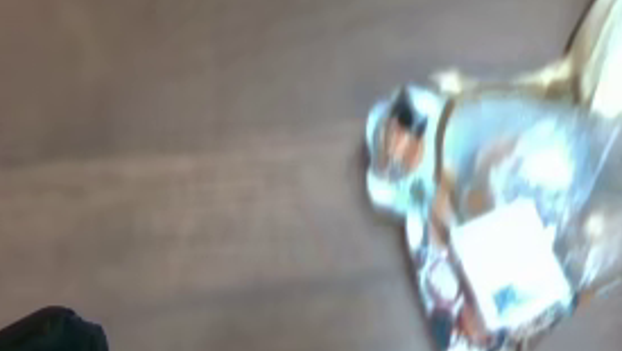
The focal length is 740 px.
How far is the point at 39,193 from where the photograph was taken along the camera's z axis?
0.388 meters

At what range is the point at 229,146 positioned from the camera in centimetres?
38.5

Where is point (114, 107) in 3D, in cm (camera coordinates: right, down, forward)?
(-9.7, -3.6, 39.4)

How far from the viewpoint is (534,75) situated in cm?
37.8

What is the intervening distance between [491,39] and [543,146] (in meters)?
0.078

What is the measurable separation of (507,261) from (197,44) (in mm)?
194

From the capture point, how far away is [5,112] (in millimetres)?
397

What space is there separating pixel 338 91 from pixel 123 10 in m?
0.121

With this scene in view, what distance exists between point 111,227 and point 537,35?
237 millimetres

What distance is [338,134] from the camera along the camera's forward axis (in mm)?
381

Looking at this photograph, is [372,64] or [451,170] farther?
[372,64]

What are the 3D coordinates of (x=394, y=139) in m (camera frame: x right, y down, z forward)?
(0.040, -0.017, 0.349)

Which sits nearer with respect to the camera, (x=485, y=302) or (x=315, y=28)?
(x=485, y=302)

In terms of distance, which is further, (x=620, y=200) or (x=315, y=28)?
(x=315, y=28)

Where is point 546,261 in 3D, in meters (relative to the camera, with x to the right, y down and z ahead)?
(0.108, 0.040, 0.331)

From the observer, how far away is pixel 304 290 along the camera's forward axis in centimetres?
36.9

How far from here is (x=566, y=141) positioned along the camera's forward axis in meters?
0.334

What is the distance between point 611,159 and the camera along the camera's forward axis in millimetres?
330

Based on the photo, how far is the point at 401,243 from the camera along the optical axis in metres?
0.369

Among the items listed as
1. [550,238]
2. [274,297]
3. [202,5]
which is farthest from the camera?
[202,5]

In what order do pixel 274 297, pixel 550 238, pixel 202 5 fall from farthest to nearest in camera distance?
pixel 202 5, pixel 274 297, pixel 550 238

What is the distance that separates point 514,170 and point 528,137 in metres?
0.018

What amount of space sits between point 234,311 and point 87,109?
0.413 feet
